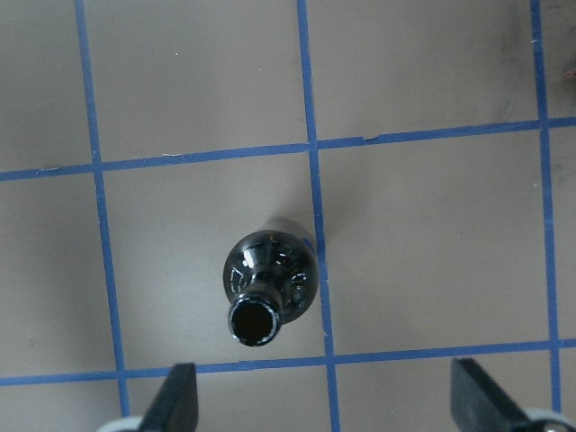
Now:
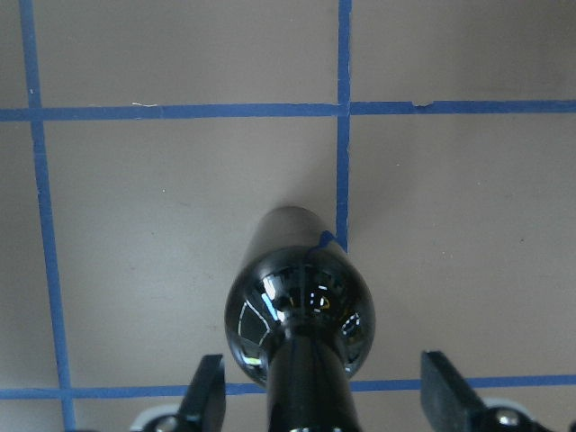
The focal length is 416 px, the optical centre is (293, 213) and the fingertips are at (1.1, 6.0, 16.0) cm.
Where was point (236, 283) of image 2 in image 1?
[227, 260]
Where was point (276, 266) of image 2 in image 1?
[253, 243]
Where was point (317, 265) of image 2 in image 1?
[281, 242]
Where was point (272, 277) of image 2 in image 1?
[249, 249]
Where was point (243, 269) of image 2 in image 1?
[231, 249]
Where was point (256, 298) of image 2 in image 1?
[238, 264]
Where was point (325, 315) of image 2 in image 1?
[283, 267]
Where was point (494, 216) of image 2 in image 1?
[436, 216]
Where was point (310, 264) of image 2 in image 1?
[276, 241]
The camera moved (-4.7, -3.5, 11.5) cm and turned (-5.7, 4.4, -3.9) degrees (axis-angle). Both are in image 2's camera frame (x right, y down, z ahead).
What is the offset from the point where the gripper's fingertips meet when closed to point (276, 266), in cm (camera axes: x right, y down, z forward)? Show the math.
Match in image 1: (253, 243)
Lens distortion: small
With the camera's turn undone = (253, 243) rotated by (5.7, -4.4, 3.9) degrees = (220, 198)
Disparity in y = 198 - 266 = -68 px
Pixels from centre = 198 - 213 = -15 px
Depth = (focal length * move down - pixels from centre * move ahead) / disparity = (416 * (-3.5) - (-15) * 11.5) / (-68) = (-1456 - (-172.5)) / (-68) = -1283.5 / (-68) = 18.9 cm
Right of the camera = (x - centre x) * depth / focal length = (276 - 293) * 18.9 / 416 = -0.8 cm
Down from the camera = (y - centre y) * depth / focal length = (266 - 213) * 18.9 / 416 = 2.4 cm
From the fingertips = (right, down, depth) - fingertips = (-0.8, 2.4, 18.9) - (1.1, 6.0, 16.0) = (-1.9, -3.6, 2.9) cm
Between the fingers? no
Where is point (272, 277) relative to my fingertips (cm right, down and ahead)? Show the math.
Match in image 1: (249, 249)
Lens distortion: small
With the camera's turn undone = (249, 249) rotated by (5.7, -4.4, 3.9) degrees = (216, 204)
Disparity in y = 204 - 277 = -73 px
Pixels from centre = 204 - 213 = -9 px
Depth = (focal length * move down - pixels from centre * move ahead) / disparity = (416 * (-3.5) - (-9) * 11.5) / (-73) = (-1456 - (-103.5)) / (-73) = -1352.5 / (-73) = 18.5 cm
Right of the camera = (x - centre x) * depth / focal length = (272 - 293) * 18.5 / 416 = -0.9 cm
Down from the camera = (y - centre y) * depth / focal length = (277 - 213) * 18.5 / 416 = 2.8 cm
From the fingertips = (right, down, depth) - fingertips = (-0.9, 2.8, 18.5) - (1.1, 6.0, 16.0) = (-2.0, -3.2, 2.5) cm
Between the fingers? no
